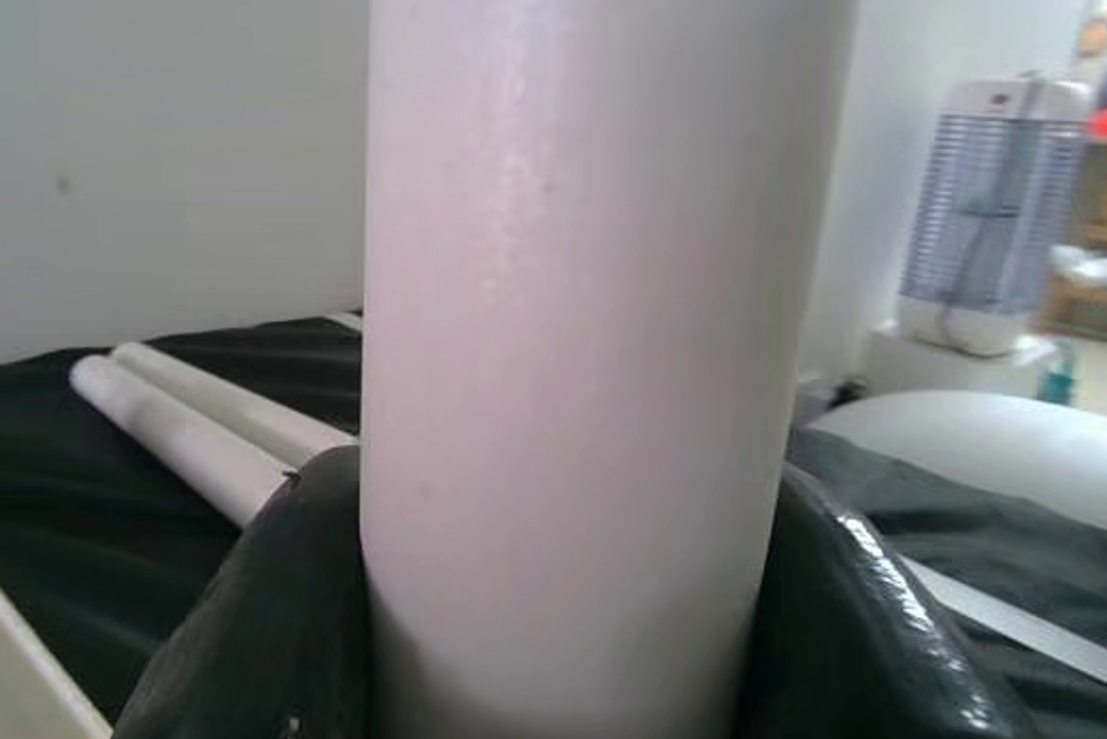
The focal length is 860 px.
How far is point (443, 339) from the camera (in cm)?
6.2
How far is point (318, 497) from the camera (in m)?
0.075
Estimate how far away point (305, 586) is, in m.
0.065
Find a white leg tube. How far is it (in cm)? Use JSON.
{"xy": [607, 81], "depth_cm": 5.6}
